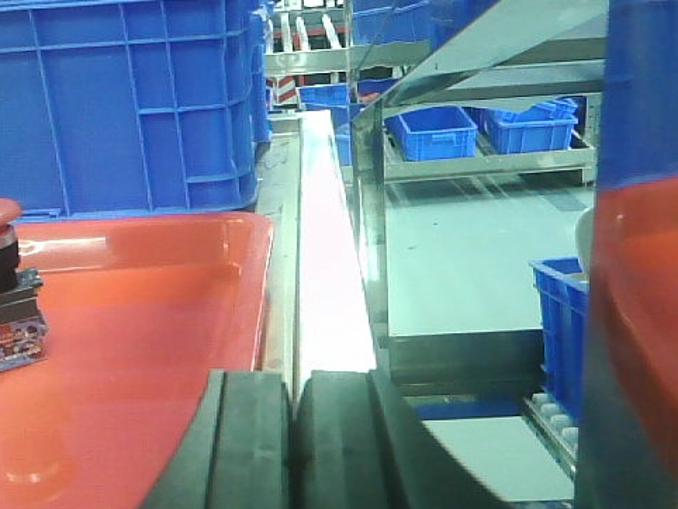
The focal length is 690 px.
How far away does the red tray at pixel 127,343 sit from the point where this was shot? I need it in centimeters.
Answer: About 34.5 cm.
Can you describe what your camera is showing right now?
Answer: I see orange-red trays on both sides, blue plastic bins on and around metal shelving, and dark gripper fingers at the bottom of the view.
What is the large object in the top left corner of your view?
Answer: It is a big blue plastic crate with raised ribs on its side.
distance camera point 376,390
I need it in centimeters.
Answer: Somewhere near 10.4 cm.
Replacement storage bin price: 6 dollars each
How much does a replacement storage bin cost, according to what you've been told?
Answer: 6 dollars each
From the camera's point of view, is point 35,11 or point 89,491 farther away?
Answer: Point 35,11 sits farther back.
